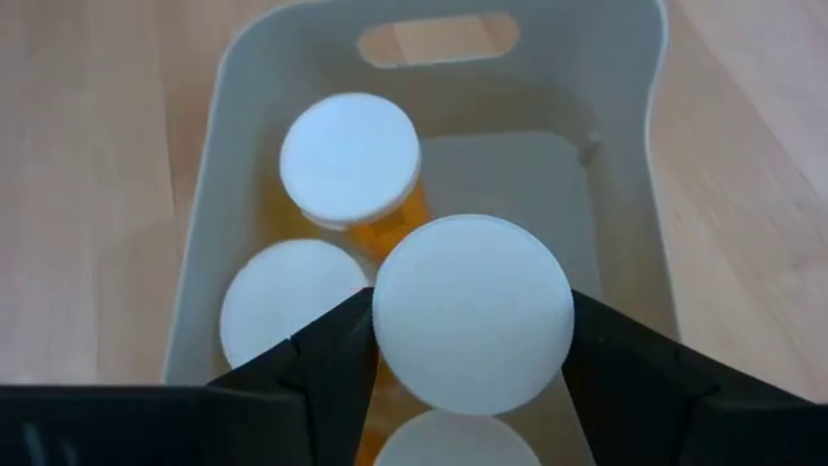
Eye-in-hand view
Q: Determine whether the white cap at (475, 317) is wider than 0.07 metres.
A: no
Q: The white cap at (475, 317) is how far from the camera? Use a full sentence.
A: The camera is separated from the white cap at (475, 317) by 0.09 metres.
